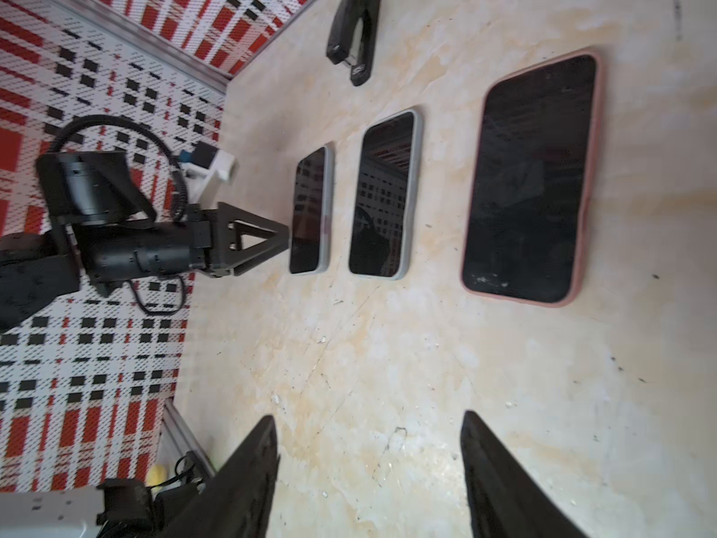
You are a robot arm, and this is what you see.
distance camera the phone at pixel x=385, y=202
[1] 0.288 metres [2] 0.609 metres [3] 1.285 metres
1
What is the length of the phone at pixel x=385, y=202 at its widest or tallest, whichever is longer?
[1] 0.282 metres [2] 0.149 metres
2
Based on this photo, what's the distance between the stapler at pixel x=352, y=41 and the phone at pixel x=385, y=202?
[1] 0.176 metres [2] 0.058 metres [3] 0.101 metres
1
